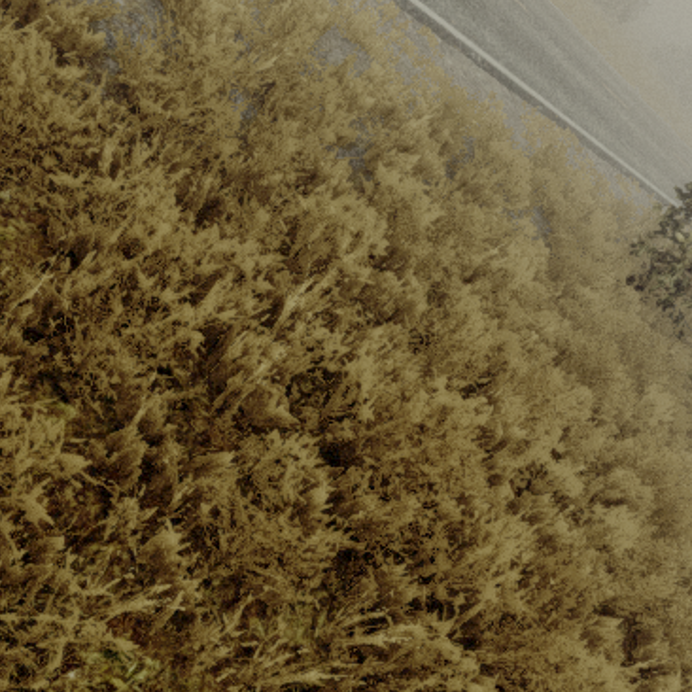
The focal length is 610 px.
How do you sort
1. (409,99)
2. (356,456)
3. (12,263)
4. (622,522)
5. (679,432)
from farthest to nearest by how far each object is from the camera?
(679,432) → (409,99) → (622,522) → (356,456) → (12,263)

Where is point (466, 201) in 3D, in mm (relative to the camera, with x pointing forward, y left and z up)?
(6582, -1373, 1625)

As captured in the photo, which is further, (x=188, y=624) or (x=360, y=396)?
(x=360, y=396)

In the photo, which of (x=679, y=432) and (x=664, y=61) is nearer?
(x=679, y=432)

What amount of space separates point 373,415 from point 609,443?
11.1ft

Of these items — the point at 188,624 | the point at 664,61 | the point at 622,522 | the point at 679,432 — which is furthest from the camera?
the point at 664,61

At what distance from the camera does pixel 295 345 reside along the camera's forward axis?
12.4ft

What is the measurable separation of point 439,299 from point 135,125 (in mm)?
2873

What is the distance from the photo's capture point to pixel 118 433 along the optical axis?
295 cm

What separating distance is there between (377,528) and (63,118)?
269cm

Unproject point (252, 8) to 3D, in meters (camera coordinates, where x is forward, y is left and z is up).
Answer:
(5.46, 0.79, 3.01)

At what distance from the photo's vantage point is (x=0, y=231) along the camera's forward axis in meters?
3.22

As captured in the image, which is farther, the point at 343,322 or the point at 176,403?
the point at 343,322

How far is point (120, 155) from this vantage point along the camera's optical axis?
3.53 meters

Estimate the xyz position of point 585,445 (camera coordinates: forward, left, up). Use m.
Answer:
(5.52, -2.30, -0.94)

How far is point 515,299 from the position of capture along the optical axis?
5554mm

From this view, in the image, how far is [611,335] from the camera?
673 centimetres

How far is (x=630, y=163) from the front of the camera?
13540mm

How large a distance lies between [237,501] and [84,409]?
2.73 ft

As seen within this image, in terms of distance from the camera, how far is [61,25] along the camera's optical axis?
3635 mm

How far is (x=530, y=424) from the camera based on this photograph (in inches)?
193

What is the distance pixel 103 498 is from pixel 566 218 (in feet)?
22.6
